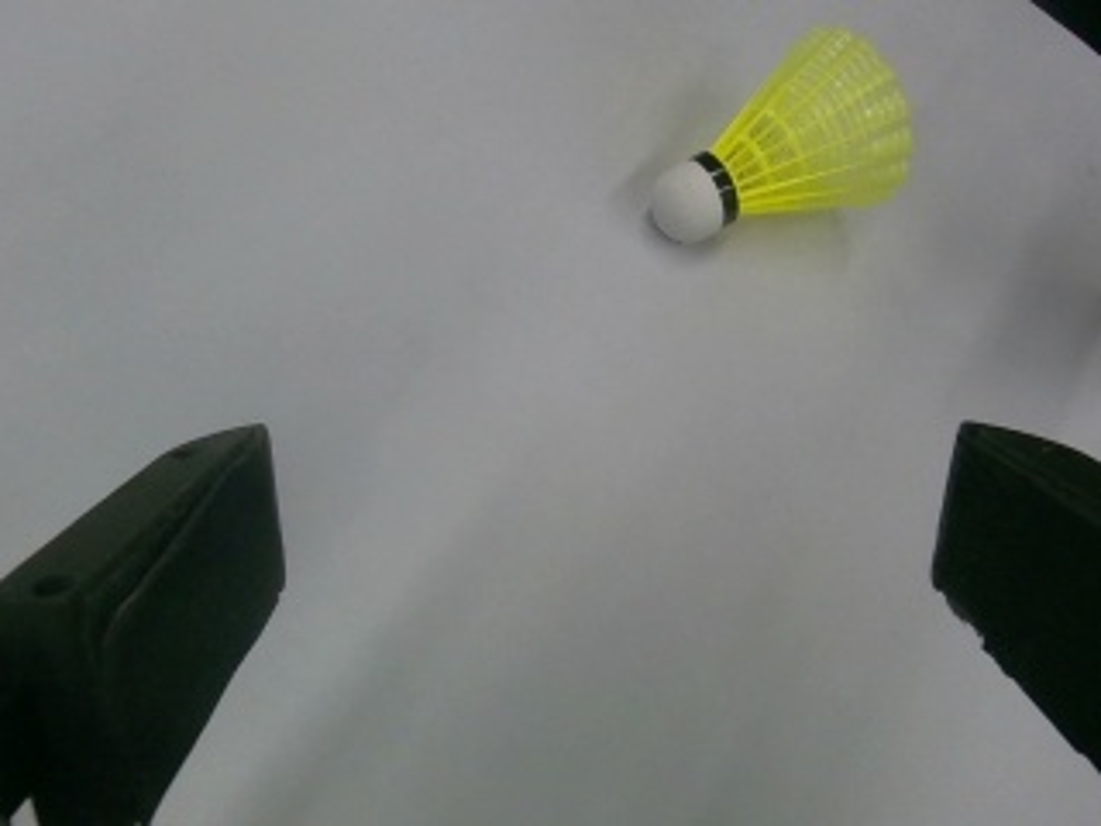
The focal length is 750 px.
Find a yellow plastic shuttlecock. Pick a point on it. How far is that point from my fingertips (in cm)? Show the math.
Where the fingertips would meet: at (597, 463), depth ≈ 11.4 cm
Yellow plastic shuttlecock: at (813, 146), depth ≈ 24.5 cm
Ahead = object depth - fingertip depth = 24.5 - 11.4 = 13.1 cm
Right of the fingertips ≈ 8.2 cm
Down from the fingertips ≈ -9.6 cm
Straight-line distance = √(ahead² + right² + down²) = √(13.1² + 8.2² + (-9.6)²) = 18.2 cm
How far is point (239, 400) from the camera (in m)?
0.204
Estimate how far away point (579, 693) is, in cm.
20.0
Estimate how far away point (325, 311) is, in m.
0.220
